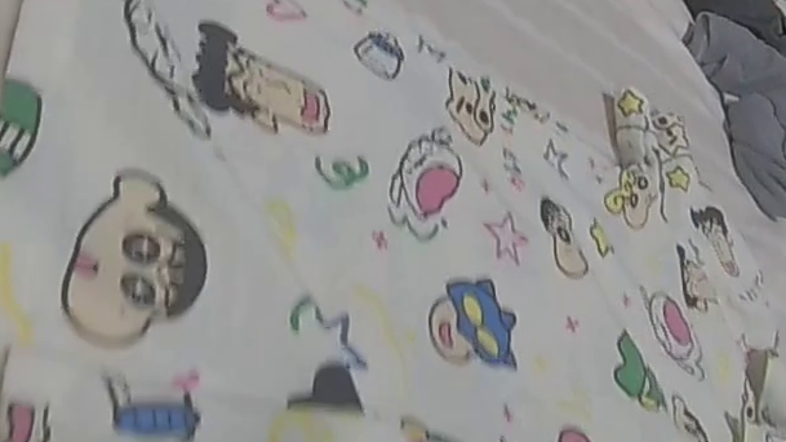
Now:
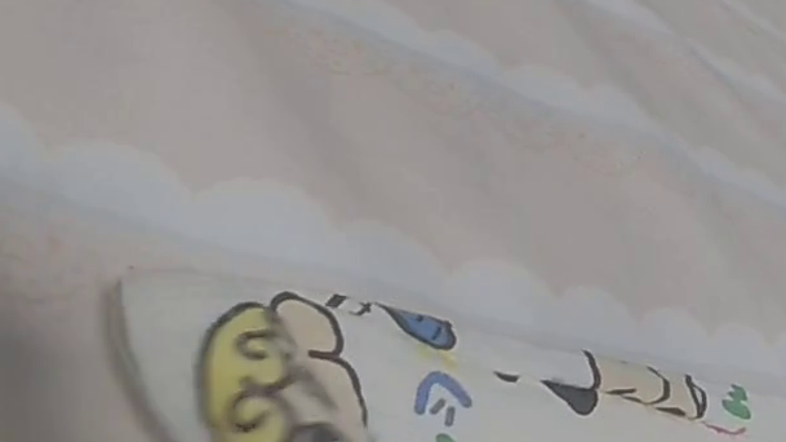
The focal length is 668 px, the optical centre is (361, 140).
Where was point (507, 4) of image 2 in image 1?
out of view
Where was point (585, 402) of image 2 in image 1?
out of view
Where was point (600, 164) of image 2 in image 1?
out of view
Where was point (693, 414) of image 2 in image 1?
out of view
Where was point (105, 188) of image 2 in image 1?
out of view
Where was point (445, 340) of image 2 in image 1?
out of view
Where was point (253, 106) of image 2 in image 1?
out of view
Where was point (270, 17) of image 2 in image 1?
out of view
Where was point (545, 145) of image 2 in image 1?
out of view
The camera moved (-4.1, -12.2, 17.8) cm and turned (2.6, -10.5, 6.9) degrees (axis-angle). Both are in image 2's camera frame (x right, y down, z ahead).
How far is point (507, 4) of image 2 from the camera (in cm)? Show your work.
Same point in image 1: out of view, so can't triangulate
Depth ≈ 22.0 cm
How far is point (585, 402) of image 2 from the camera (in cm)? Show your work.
Same point in image 1: out of view, so can't triangulate
Depth ≈ 12.6 cm
